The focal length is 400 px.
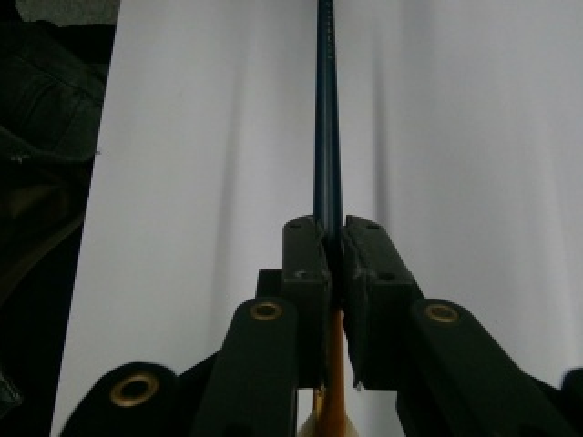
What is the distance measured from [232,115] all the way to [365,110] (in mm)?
80

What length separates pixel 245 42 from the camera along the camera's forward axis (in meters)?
0.25

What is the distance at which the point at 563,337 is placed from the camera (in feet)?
0.67

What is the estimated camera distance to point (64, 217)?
0.33 m

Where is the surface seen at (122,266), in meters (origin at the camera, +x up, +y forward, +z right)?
(-0.026, 0.210, -0.090)

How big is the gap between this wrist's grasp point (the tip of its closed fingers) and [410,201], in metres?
0.12

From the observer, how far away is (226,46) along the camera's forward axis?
0.25 meters

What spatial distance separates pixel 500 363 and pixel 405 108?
0.676ft

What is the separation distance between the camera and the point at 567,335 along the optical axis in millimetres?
203

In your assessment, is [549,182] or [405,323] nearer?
[405,323]

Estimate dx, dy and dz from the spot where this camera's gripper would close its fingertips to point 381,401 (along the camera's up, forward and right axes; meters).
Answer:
(-0.083, 0.081, 0.035)

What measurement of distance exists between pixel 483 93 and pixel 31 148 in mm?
300

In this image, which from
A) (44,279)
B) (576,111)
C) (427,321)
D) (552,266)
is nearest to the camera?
(427,321)

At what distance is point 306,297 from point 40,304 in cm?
30.0

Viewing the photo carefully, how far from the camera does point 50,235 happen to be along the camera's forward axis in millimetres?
323

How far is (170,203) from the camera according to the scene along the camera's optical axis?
220 millimetres

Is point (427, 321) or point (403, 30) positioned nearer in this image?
point (427, 321)

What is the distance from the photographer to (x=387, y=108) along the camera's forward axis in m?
0.24

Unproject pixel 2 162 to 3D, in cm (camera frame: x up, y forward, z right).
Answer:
(4.3, 30.1, -22.1)

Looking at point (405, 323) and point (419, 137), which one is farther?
point (419, 137)

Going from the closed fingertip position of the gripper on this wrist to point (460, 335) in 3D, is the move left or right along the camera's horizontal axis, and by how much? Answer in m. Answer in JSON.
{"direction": "right", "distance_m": 0.018}

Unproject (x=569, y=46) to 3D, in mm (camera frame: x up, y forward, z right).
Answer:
(111, 253, 179)

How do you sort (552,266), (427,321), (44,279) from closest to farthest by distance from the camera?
(427,321), (552,266), (44,279)

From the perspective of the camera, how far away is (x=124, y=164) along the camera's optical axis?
22.5 centimetres

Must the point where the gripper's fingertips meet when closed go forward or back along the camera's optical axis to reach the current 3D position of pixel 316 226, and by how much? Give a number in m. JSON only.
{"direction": "back", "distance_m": 0.021}

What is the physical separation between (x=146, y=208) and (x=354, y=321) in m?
0.17
